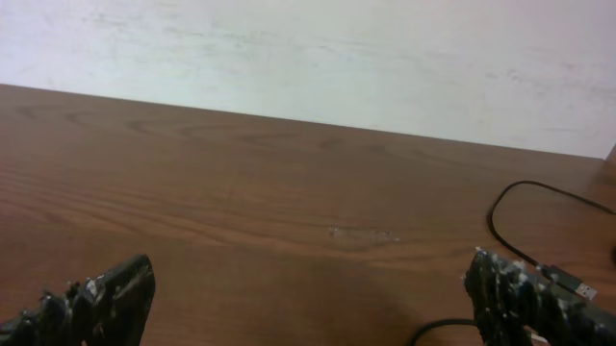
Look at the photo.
> Check whether the faint pale scuff at (361, 235) lies right of the TCP.
yes
> The faint pale scuff at (361, 235): how far in front of the fingers, along the direction the hand points in millimeters?
about 222 mm
